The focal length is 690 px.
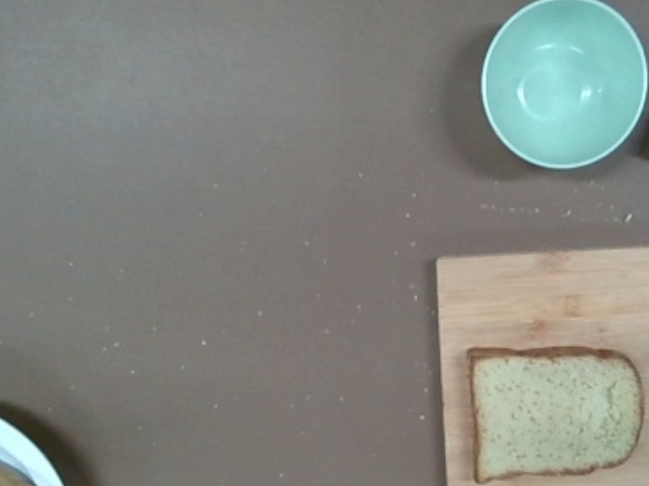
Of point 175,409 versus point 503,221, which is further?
point 175,409

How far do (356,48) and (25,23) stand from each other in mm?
257

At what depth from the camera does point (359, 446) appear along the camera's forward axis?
1.917ft

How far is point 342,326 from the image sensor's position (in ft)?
1.89

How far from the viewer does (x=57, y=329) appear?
0.61 meters

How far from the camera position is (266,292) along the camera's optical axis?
0.58 meters

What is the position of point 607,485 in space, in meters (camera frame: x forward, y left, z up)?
(0.546, -0.243, -0.208)

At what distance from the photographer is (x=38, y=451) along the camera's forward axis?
588 millimetres

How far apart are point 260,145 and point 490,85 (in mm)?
188

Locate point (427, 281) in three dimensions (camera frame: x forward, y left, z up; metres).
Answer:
(0.563, -0.085, -0.032)

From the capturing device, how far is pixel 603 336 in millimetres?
535

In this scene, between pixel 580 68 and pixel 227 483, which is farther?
pixel 227 483

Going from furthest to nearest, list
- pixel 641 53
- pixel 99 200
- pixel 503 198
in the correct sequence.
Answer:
pixel 99 200 > pixel 503 198 > pixel 641 53

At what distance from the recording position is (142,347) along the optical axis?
1.968 ft

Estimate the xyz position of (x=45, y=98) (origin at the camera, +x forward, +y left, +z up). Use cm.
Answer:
(59.0, 21.8, 11.2)

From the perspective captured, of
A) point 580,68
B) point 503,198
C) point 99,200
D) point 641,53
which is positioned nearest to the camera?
point 641,53

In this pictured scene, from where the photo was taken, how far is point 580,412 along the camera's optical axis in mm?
525

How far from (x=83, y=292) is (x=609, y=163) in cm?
44.6

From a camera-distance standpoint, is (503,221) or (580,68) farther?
(503,221)

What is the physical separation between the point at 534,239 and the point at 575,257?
3.6 cm

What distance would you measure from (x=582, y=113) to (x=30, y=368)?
50.4 centimetres

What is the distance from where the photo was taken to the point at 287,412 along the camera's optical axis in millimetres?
590

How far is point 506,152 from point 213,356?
0.975ft
